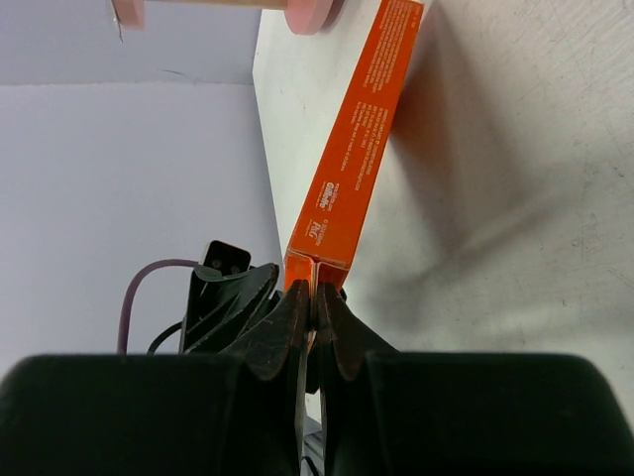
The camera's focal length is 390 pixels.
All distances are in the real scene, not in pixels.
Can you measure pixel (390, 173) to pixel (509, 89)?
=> ~5.0 inches.
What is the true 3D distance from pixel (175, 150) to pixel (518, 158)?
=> ~28.8 inches.
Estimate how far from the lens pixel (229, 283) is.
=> ~10.5 inches.
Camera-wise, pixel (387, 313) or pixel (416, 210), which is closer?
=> Pixel (416, 210).
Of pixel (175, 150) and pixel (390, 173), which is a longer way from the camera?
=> Pixel (175, 150).
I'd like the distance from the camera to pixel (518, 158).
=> ~7.1 inches.
